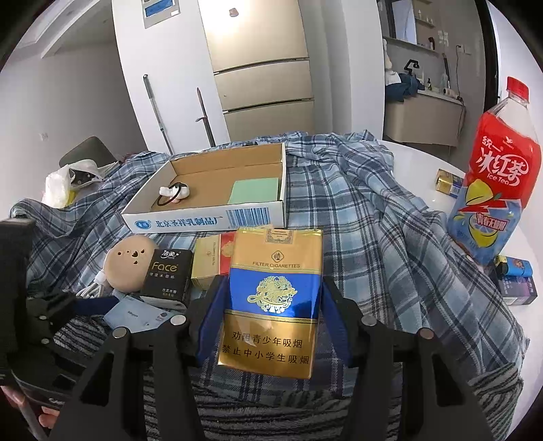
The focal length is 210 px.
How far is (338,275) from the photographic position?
0.616 ft

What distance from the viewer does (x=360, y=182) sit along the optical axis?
0.263m

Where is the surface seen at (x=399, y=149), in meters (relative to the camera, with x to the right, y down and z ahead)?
(0.294, -0.176, 0.388)

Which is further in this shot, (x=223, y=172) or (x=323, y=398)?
(x=223, y=172)

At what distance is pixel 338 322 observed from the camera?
0.268 feet

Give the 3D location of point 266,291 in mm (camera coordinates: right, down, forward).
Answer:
(-2, 36, 110)

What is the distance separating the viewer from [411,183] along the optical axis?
0.943 ft

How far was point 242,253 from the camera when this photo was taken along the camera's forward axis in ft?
0.400

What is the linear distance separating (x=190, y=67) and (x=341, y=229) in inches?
67.12

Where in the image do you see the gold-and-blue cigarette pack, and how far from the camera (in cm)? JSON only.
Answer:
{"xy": [271, 299], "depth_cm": 10.7}

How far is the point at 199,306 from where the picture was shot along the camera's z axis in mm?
87

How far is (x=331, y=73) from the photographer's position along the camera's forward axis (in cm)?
121.7

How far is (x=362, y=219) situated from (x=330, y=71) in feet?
5.131

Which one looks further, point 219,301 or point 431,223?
point 431,223

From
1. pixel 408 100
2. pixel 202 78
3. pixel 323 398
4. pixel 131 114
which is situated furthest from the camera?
pixel 131 114

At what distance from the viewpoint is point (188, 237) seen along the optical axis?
0.856 ft

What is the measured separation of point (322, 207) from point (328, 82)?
1.574m

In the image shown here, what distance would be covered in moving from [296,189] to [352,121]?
1.136 metres

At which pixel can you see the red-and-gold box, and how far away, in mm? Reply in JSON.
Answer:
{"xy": [217, 254], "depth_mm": 199}
